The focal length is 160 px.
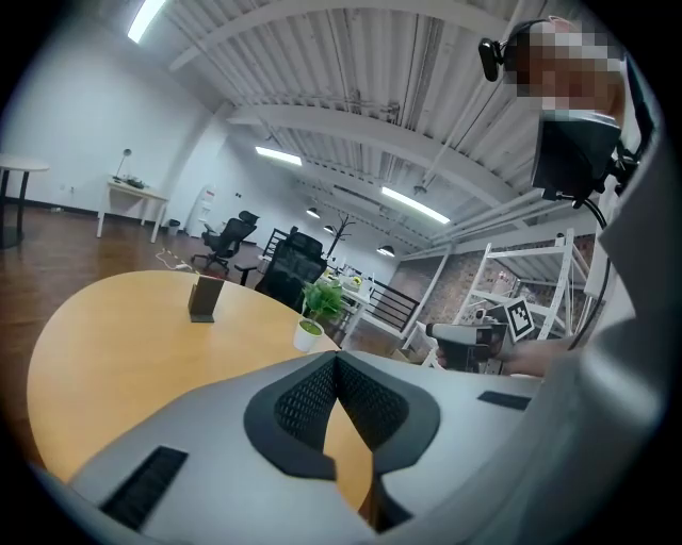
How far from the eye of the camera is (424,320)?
3232 millimetres

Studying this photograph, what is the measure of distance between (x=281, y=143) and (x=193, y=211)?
270.9 centimetres

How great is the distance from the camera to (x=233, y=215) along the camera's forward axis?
13.792ft

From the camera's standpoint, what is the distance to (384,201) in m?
3.770

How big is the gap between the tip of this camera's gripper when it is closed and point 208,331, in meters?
0.537

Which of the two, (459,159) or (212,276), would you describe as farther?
(212,276)

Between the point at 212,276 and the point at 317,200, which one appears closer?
the point at 212,276

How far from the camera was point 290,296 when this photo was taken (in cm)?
142.2

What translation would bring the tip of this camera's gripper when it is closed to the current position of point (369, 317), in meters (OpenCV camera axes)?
(0.860, 1.291, 4.021)

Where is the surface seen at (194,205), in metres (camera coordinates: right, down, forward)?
(-3.250, -1.414, 2.824)

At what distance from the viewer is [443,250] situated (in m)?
3.911

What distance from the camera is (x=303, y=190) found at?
549.1cm

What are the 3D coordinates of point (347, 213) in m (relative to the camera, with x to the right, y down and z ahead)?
(0.366, -1.772, 5.070)

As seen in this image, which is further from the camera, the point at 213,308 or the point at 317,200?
the point at 317,200

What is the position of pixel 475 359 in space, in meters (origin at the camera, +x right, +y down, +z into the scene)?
(0.238, 0.157, 0.201)

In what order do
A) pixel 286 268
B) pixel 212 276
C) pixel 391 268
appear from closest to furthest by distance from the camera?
1. pixel 286 268
2. pixel 212 276
3. pixel 391 268

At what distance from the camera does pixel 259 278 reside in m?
3.157

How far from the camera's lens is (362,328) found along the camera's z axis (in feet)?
11.056

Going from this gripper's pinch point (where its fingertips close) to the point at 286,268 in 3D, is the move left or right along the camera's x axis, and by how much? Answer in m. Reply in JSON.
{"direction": "left", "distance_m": 0.471}

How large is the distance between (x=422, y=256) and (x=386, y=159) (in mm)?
3401

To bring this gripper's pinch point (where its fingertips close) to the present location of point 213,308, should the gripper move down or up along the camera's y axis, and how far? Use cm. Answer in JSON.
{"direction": "down", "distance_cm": 8.9}

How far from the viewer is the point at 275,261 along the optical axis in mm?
1421

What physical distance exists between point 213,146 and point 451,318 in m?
5.773

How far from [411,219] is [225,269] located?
4707mm

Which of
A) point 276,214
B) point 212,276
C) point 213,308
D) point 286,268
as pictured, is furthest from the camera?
point 276,214

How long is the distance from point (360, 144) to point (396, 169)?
0.830 m

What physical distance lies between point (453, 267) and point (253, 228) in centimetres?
406.1
